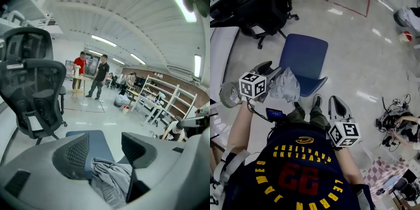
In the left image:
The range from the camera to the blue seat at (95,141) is 0.57 m.
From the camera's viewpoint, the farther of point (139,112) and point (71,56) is point (71,56).
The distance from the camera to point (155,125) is 2.14 m.
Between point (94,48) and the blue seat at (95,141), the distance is 6.35 m.
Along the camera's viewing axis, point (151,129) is 1.83 m out.
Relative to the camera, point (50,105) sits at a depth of 0.43 m.
